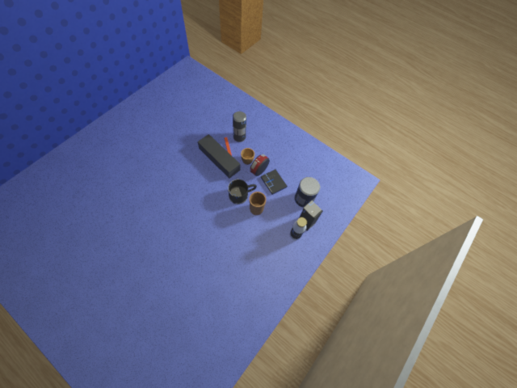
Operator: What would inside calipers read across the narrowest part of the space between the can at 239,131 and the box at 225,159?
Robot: approximately 3.1 inches
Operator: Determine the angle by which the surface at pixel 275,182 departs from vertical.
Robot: approximately 90°
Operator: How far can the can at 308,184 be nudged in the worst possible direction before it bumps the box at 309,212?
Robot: approximately 1.1 inches
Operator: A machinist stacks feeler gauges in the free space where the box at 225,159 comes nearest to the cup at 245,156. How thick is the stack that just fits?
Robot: approximately 1.0 inches
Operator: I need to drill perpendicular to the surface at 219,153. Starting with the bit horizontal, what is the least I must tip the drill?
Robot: approximately 90°
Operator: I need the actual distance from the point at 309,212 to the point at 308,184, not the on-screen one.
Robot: approximately 4.5 inches
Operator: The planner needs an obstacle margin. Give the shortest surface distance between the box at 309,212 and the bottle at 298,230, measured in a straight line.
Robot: approximately 0.8 inches
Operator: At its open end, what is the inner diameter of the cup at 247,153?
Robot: approximately 1.9 inches
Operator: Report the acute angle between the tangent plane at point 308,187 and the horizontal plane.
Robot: approximately 1°
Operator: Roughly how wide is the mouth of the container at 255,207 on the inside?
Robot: approximately 2.0 inches
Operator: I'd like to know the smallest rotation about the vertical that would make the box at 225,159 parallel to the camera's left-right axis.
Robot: approximately 46°
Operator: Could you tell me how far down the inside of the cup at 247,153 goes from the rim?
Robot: approximately 1.8 inches
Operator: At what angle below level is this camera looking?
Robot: approximately 63°
